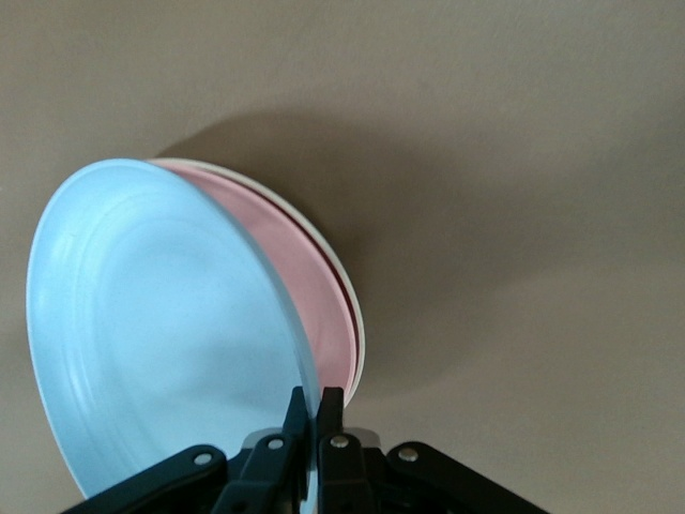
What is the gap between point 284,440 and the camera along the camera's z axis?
0.12 m

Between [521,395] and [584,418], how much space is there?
0.04 metres

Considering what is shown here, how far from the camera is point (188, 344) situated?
0.20 m

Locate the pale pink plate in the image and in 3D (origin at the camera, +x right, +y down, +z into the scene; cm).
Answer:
(311, 284), at (-1.7, 1.3, 21.0)

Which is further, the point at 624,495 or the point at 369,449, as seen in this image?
the point at 624,495

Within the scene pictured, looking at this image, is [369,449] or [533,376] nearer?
[369,449]

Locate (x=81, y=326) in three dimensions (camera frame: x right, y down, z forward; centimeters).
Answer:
(-14.0, 3.6, 21.8)

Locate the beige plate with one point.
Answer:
[360, 342]

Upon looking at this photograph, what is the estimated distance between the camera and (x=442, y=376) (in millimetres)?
252

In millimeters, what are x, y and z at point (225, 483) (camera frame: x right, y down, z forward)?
(-31, 59, 108)

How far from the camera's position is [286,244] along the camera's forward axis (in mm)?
207

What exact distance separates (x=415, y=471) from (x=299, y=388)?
0.209ft

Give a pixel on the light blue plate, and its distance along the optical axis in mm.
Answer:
(161, 322), 204 mm

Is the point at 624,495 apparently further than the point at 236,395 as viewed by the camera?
Yes

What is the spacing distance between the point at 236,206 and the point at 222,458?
12.8 cm

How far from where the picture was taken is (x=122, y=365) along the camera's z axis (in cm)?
21.9

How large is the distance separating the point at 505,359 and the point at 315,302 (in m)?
0.12

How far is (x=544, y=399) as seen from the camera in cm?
24.4

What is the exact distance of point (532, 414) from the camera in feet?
0.82

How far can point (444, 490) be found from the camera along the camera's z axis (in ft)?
0.31
